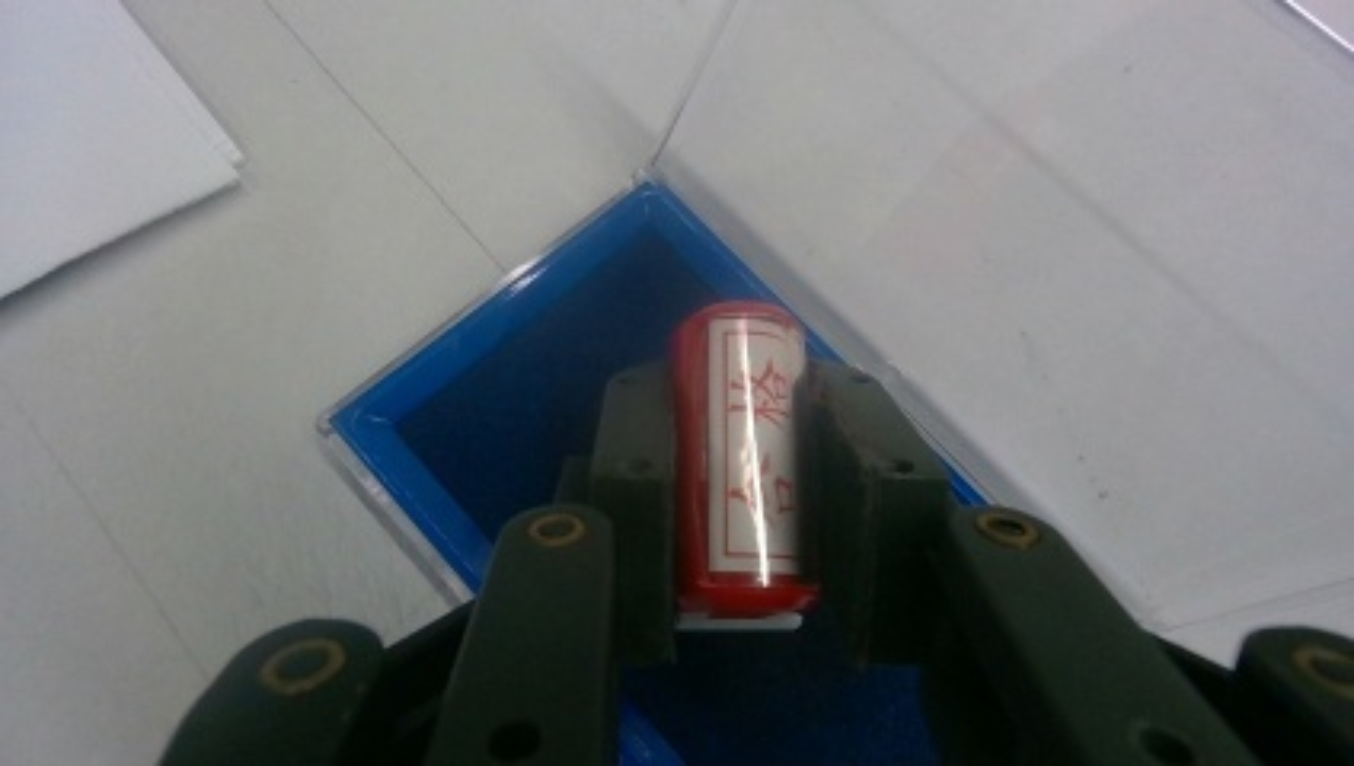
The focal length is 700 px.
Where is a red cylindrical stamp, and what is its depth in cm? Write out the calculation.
Pixel: (739, 343)
Edges: (733, 303), (748, 613)
Apparent span = √((748 - 733)² + (613 - 303)²) = 310 px
Actual span ≈ 4.5 cm
Depth = focal length · actual span / apparent span = 700 · 4.5 / 310 = 10.2 cm
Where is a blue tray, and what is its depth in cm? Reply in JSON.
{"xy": [464, 429], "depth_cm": 12.9}
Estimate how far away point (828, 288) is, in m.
0.17
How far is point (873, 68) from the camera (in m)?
0.19
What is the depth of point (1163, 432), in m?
0.16
